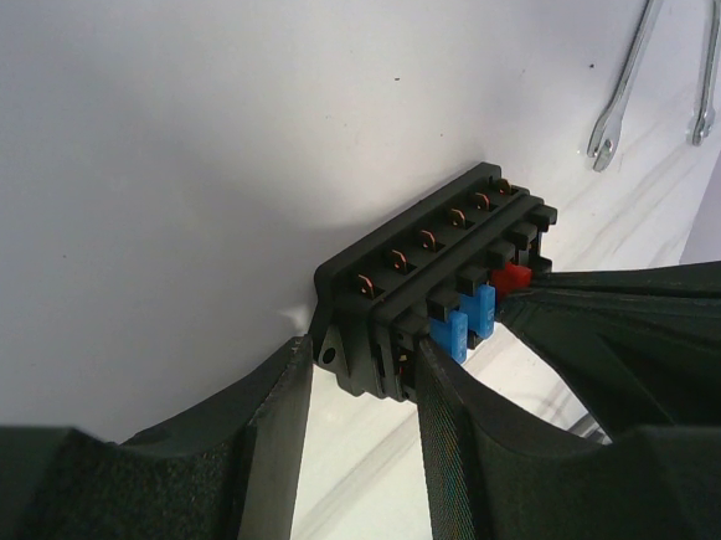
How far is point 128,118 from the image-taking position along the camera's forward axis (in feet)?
0.32

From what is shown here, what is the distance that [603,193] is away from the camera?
1.032 feet

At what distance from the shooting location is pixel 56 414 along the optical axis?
0.344ft

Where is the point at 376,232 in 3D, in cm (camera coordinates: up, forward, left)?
(1.2, 16.0, -0.5)

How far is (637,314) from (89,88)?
141 millimetres

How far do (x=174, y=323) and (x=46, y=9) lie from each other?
0.225 feet

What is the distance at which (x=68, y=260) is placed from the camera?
0.10 meters

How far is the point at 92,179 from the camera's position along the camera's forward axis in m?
0.10

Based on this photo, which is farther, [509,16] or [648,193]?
[648,193]

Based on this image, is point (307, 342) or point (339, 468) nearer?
point (307, 342)

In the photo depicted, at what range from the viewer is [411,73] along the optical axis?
5.96 inches

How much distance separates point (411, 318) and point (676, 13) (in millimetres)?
303

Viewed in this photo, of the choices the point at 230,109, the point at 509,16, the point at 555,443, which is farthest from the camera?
the point at 509,16

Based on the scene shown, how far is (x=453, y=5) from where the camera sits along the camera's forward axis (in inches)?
6.11

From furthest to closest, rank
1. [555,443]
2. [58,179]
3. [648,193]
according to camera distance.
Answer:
[648,193], [58,179], [555,443]

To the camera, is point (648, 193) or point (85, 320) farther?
point (648, 193)

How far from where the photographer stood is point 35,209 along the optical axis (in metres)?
0.09

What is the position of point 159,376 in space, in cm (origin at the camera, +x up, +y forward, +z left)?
(-2.7, 12.1, 5.0)

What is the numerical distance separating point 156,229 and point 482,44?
0.13 metres

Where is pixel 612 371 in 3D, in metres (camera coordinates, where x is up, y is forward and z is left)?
(-0.031, 0.146, -0.077)

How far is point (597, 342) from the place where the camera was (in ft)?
0.47

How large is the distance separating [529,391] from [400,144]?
24.2 centimetres
